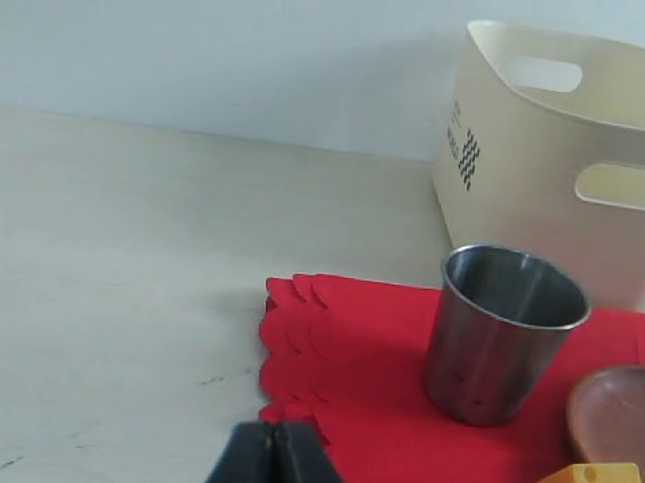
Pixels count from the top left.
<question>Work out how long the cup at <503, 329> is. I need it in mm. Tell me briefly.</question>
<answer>Estimated 97 mm.</answer>
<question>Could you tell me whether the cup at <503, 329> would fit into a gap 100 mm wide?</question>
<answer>yes</answer>
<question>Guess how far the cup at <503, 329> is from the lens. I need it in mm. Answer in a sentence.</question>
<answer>It's roughly 317 mm from the lens.</answer>
